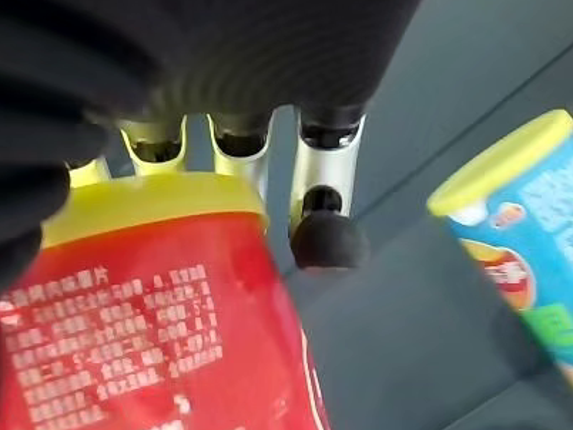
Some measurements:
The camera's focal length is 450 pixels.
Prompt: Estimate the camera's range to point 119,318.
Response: Approx. 8.2 cm

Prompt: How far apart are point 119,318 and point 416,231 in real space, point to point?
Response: Approx. 35.8 cm

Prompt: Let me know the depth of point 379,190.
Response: Approx. 41.2 cm

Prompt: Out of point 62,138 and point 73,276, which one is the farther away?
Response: Point 73,276

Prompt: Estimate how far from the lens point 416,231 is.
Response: Approx. 41.0 cm

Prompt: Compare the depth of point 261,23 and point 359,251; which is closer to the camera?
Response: Point 261,23

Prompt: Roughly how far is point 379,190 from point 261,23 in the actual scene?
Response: Approx. 35.4 cm

